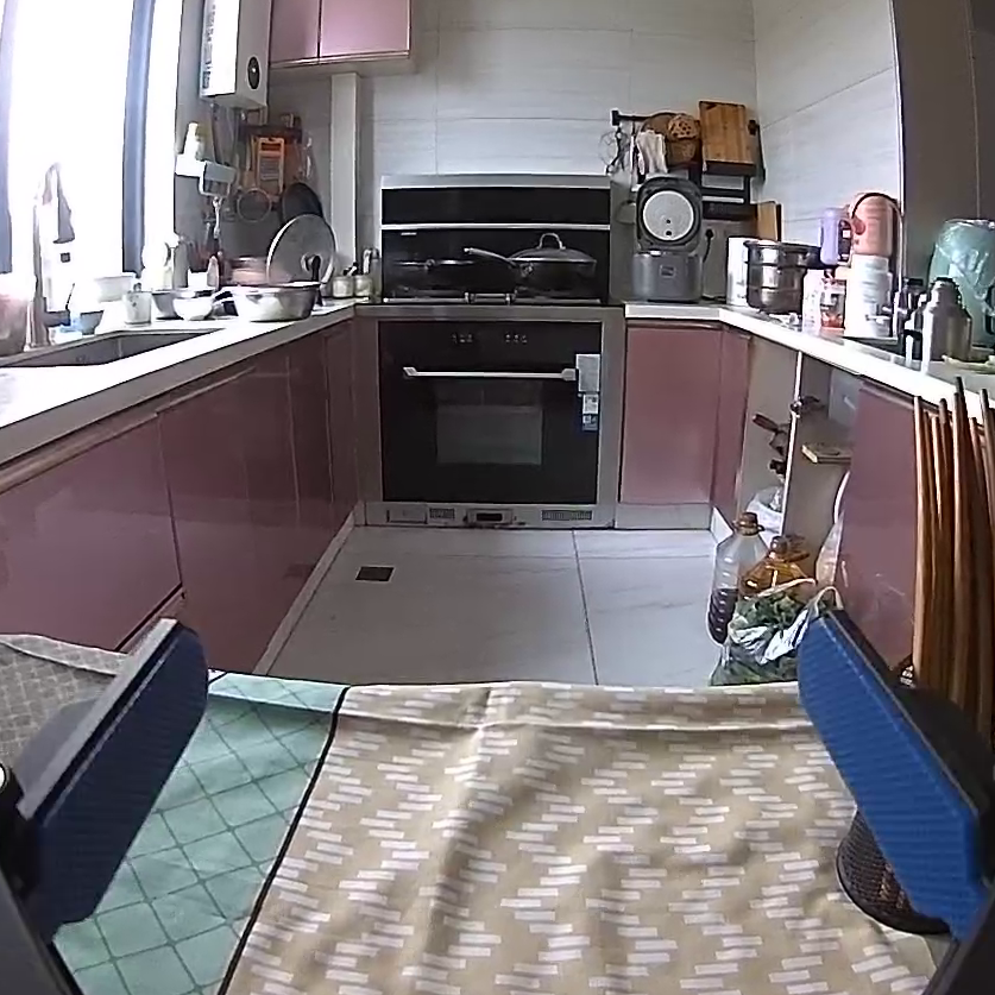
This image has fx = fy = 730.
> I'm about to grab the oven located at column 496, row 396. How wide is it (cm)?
Just about 83.7 cm.
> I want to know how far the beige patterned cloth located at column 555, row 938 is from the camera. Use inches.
Depth: 9.2 in.
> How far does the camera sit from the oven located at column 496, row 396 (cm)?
The oven located at column 496, row 396 sits about 249.8 cm away.
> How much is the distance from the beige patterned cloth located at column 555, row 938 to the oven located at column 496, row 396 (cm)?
It's about 228.0 cm.
